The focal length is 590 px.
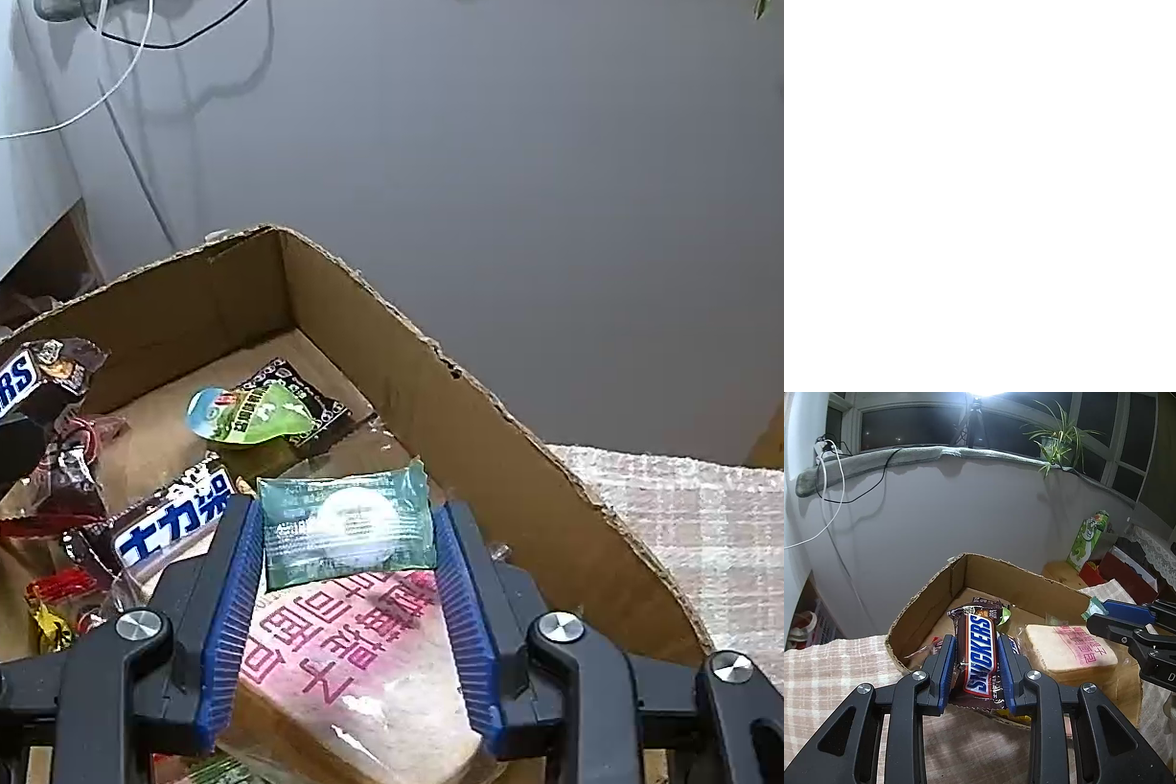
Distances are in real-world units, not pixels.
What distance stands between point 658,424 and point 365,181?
1.616ft

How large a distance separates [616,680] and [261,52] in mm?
581

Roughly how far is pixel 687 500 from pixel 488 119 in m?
0.41

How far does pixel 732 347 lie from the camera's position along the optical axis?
0.62 metres

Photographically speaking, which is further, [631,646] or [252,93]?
[252,93]

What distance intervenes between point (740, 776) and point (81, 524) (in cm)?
19.5

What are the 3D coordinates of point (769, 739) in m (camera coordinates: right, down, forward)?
(0.050, 0.045, 0.055)

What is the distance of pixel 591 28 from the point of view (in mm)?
415

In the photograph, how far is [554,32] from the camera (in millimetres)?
426

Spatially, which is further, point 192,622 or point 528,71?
point 528,71

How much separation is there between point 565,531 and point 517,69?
44.0 centimetres

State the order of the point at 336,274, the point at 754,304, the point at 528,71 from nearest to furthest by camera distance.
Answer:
the point at 336,274 < the point at 528,71 < the point at 754,304

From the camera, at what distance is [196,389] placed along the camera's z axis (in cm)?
26.7

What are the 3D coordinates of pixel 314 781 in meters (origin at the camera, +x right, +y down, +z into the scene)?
(-0.018, 0.101, 0.127)

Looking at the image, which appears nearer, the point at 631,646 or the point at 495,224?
the point at 631,646

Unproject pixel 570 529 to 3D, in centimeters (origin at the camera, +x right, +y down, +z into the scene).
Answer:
(5.4, 4.1, 16.8)

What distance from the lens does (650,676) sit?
0.07 meters

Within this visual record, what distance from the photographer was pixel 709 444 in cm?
75.4

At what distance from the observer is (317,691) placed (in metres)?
0.13

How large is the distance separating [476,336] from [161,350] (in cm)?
48.8

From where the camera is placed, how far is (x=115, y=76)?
0.53 meters

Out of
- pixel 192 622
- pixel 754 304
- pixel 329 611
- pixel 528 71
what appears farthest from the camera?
pixel 754 304

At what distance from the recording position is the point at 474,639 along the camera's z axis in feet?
0.27
